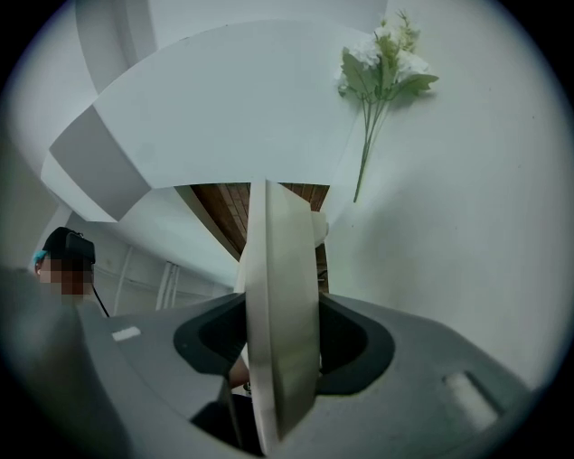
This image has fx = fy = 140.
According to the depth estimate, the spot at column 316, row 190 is 67.8 cm from the camera.
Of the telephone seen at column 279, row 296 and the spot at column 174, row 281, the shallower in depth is the telephone seen at column 279, row 296.
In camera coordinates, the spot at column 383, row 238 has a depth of 19.9 cm.
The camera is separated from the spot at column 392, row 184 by 17.4 cm.
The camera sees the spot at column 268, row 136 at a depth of 28.1 cm.
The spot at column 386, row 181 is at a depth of 18.7 cm.
